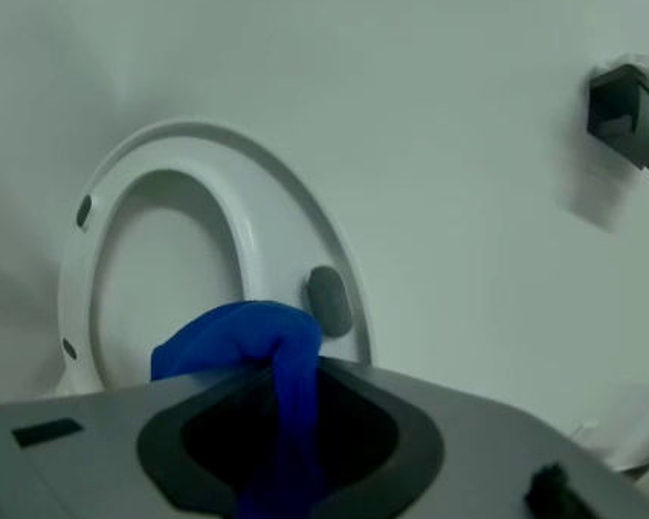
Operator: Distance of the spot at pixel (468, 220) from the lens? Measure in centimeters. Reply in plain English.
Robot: Approximately 33.9 centimetres.
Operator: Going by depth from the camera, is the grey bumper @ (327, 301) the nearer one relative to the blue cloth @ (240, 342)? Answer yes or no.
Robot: No
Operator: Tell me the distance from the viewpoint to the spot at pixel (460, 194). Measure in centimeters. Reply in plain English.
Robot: 33.1 centimetres from the camera.
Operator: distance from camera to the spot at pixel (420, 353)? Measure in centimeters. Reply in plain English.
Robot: Close to 41.7 centimetres.
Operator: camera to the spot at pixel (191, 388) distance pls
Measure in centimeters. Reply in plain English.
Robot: Roughly 6.5 centimetres from the viewpoint.
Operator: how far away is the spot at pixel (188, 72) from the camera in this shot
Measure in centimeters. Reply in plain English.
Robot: 36.8 centimetres or so.
